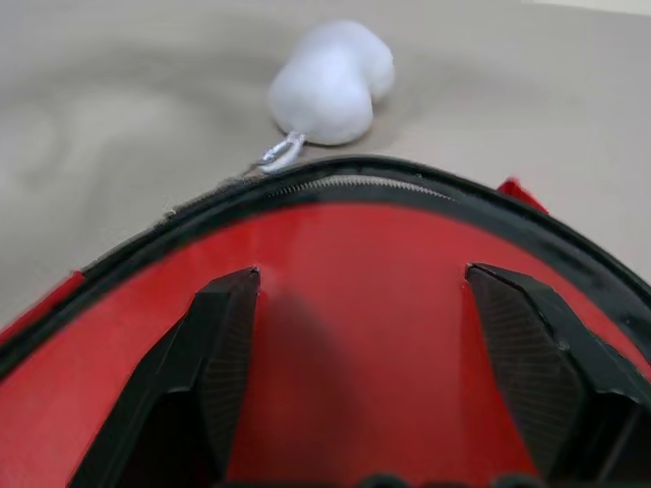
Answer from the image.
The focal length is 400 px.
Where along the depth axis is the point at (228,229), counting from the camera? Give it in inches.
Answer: Estimated at 4.7 inches.
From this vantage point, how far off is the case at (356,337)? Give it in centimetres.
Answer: Roughly 10.0 centimetres.
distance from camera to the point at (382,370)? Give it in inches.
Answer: The depth is 3.7 inches.
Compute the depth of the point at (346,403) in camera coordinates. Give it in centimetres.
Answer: Looks like 8.9 centimetres.
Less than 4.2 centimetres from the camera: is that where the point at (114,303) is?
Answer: No
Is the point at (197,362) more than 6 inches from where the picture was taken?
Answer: No
